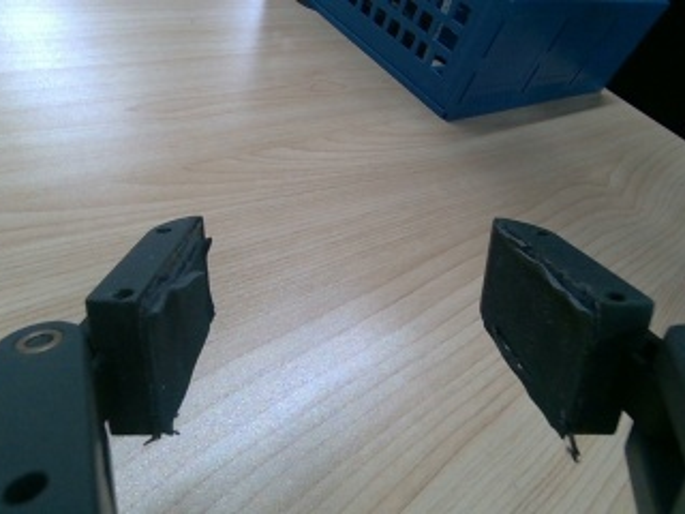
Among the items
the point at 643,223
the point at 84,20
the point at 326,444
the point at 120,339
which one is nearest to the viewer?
the point at 120,339

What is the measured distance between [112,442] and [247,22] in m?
0.323

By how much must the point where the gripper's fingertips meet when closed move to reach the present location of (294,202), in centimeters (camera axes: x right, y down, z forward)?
(-2.4, -2.3, 13.0)

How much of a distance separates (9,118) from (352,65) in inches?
9.37

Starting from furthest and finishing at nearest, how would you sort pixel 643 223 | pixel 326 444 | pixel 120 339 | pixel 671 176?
pixel 671 176 → pixel 643 223 → pixel 326 444 → pixel 120 339

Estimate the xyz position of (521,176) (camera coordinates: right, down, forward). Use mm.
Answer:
(122, -55, 325)

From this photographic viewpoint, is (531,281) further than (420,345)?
No

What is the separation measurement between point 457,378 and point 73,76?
0.843ft

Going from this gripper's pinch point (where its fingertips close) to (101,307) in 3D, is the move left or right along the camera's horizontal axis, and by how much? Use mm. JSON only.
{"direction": "left", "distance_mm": 36}

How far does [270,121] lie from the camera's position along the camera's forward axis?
0.917ft

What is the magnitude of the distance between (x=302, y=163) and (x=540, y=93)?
0.833 feet

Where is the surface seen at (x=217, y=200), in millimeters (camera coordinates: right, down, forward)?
(-61, -27, 223)

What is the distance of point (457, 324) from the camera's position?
21.7 cm

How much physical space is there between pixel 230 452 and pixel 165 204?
11.6 cm

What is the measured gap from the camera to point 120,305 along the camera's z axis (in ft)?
0.227

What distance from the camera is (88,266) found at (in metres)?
0.178

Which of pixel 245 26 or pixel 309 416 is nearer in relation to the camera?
pixel 309 416

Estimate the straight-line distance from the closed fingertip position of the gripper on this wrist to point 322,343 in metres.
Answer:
0.090

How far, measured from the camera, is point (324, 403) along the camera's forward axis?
6.76 inches

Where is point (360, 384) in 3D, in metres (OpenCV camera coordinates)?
(0.007, 0.050, 0.181)

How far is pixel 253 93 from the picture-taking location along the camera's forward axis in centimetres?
29.4

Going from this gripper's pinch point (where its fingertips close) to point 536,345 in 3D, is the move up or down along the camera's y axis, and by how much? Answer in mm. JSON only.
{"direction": "down", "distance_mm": 22}

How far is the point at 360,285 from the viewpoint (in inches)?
8.46

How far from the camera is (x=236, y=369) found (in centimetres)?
17.0

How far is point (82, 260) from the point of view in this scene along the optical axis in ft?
0.588

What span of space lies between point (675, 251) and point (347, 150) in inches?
9.05

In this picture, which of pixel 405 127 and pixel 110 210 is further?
pixel 405 127
